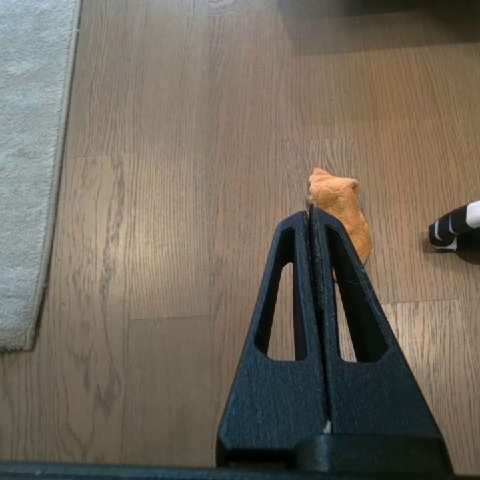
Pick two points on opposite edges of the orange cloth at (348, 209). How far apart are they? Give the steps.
Real span: about 14.9 cm
Endpoints: (314, 168), (371, 236)
Span in the image = sqrt((371 - 314)^2 + (236 - 168)^2) = 89 px
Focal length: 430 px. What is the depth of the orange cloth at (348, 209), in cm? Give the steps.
Distance = focal length * real span / span in the image = 430 * 14.9 / 89 = 72.0 cm
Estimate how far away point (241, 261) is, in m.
0.69
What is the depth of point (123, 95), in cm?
81.0
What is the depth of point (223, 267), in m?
0.69
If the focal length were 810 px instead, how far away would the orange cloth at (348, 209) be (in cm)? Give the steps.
Distance = focal length * real span / span in the image = 810 * 14.9 / 89 = 135.6 cm
